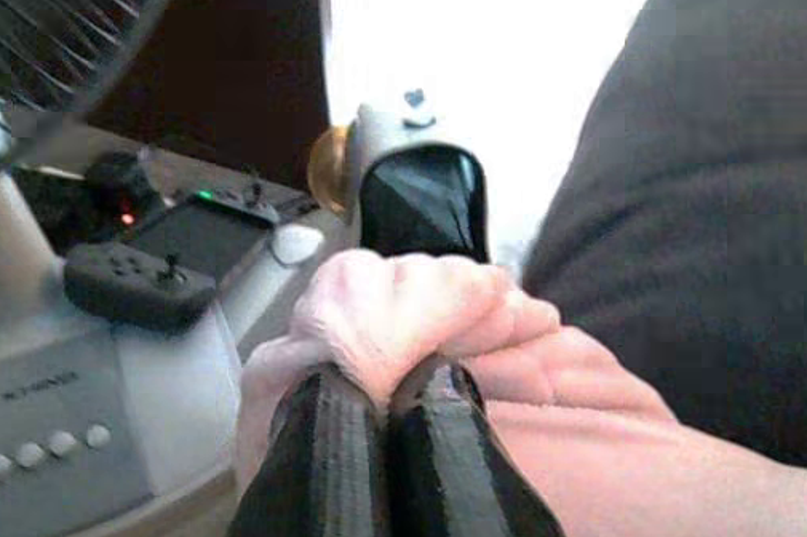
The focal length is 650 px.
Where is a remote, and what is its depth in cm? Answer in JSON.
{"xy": [135, 283], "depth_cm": 40.8}
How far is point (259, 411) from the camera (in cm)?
10.4
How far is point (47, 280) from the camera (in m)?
0.44
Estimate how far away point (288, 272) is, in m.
0.55
